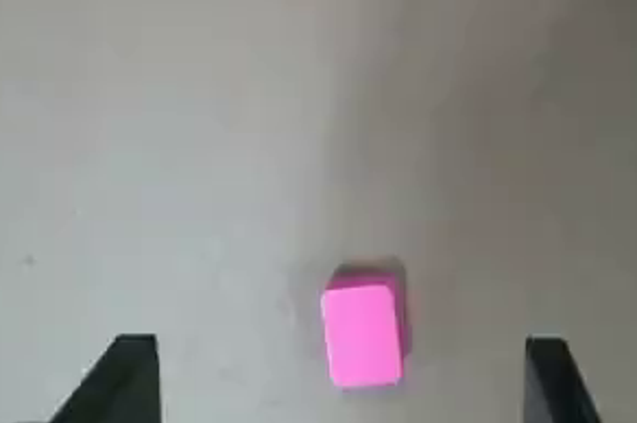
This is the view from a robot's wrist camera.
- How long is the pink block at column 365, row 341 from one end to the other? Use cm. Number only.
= 3.5
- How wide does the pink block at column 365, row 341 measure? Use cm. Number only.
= 2.4
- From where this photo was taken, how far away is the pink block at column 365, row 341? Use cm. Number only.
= 27.0
